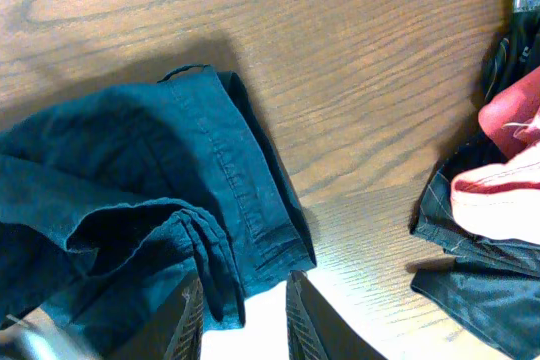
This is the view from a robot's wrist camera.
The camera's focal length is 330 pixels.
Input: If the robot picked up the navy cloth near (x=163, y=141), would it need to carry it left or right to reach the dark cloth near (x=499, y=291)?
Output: right
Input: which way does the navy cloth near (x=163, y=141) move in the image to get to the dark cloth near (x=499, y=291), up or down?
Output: down
